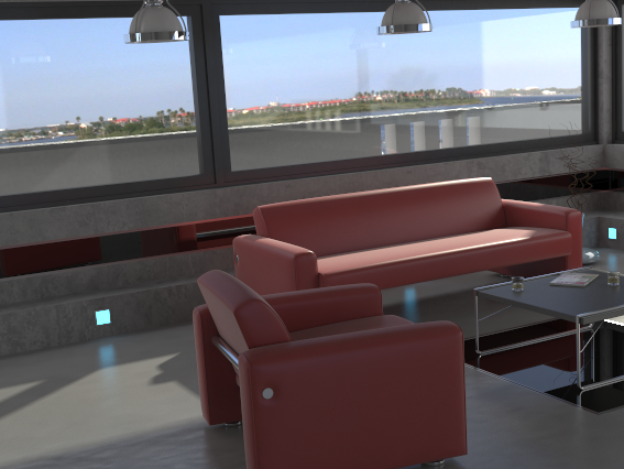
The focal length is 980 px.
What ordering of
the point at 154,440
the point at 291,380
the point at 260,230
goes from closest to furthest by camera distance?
the point at 291,380 → the point at 154,440 → the point at 260,230

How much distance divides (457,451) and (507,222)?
13.3 ft

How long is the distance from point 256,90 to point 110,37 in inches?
50.7

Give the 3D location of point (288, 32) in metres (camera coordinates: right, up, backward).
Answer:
(-0.19, 1.70, -8.27)

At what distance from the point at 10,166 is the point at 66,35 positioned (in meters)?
1.07

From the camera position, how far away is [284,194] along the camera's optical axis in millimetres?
8248

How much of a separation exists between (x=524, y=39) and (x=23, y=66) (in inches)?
188

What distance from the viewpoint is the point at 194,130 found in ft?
26.1

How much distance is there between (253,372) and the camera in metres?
4.14

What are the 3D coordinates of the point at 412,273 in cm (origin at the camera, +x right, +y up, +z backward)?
(71, -28, -690)

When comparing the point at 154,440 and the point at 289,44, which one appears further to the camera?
the point at 289,44

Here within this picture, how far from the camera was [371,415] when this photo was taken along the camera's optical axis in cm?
433

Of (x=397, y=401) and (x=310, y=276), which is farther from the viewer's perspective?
(x=310, y=276)

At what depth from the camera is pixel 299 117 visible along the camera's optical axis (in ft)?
27.6

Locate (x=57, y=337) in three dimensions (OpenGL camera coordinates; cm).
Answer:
(-185, -75, -714)

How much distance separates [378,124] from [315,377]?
487cm

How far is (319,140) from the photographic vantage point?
8523mm

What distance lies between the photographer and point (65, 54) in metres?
7.41

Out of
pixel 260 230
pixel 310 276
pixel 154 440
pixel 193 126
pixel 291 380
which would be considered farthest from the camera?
pixel 193 126

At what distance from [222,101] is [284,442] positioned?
4310mm

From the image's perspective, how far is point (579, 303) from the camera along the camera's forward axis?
5.70m

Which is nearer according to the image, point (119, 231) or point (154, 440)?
point (154, 440)

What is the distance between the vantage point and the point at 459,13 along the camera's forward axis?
9.07 meters
